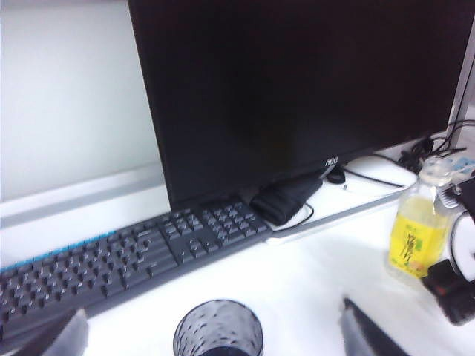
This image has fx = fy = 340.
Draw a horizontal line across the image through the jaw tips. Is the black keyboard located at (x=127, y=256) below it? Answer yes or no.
No
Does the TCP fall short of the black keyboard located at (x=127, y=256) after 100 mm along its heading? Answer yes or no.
Yes
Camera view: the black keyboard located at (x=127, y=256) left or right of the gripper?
Left
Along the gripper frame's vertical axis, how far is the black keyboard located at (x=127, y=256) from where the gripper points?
252 mm down
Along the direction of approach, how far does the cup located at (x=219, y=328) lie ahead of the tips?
163 mm
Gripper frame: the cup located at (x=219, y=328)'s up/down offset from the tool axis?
221 mm down
